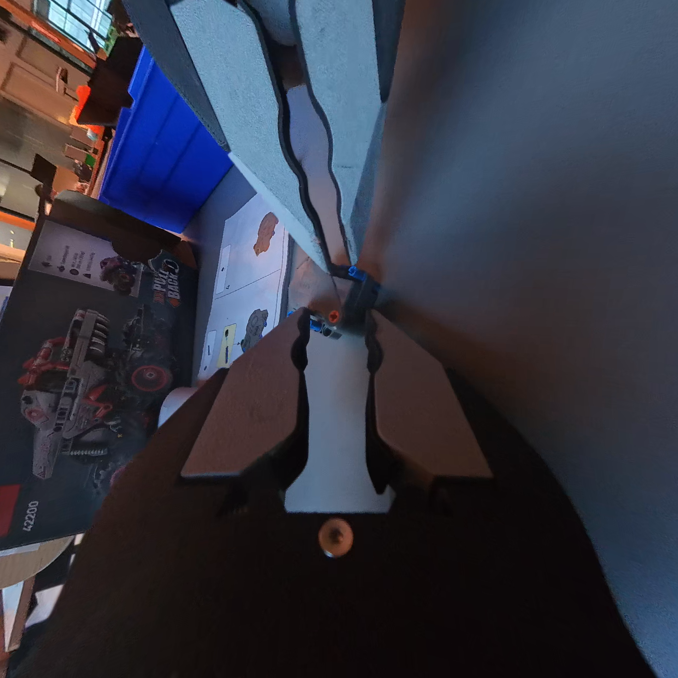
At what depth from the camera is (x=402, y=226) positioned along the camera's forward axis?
0.505ft

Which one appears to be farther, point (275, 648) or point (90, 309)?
point (90, 309)

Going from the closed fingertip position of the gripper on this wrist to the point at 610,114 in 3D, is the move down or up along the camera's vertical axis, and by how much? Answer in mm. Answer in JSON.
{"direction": "up", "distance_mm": 65}

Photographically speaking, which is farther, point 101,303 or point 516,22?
point 101,303

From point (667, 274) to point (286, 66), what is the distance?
0.169m

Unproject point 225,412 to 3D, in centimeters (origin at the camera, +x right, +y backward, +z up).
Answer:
(-3.1, -7.8, -2.0)

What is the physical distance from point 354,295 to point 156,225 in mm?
416

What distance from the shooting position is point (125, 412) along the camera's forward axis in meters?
0.250

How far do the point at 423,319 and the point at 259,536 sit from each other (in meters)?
0.110

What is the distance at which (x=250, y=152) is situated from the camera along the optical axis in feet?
0.367

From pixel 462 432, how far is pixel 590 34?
16.2 cm

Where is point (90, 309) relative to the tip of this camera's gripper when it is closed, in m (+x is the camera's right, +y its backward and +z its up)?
(-0.224, -0.105, 0.011)

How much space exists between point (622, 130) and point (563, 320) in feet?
0.224

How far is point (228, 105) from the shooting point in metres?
0.104

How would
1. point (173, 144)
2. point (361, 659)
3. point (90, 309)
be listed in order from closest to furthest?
point (361, 659) < point (90, 309) < point (173, 144)

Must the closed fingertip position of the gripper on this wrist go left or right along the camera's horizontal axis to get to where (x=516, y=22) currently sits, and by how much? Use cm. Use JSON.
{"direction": "right", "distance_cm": 8.3}

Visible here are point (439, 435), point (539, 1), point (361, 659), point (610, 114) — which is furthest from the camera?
point (539, 1)

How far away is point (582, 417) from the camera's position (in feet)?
0.297

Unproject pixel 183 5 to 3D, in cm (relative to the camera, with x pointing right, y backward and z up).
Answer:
(-5.0, -9.1, 10.6)

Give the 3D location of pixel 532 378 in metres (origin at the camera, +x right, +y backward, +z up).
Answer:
(0.069, -0.101, -0.014)

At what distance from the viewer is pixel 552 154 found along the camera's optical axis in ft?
0.365

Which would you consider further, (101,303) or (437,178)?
(101,303)

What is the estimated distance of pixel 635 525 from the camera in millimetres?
79

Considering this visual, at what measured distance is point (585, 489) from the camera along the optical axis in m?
0.086

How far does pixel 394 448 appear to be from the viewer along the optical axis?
0.069m

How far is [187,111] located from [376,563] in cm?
39.2

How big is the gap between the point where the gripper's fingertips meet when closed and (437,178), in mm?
84
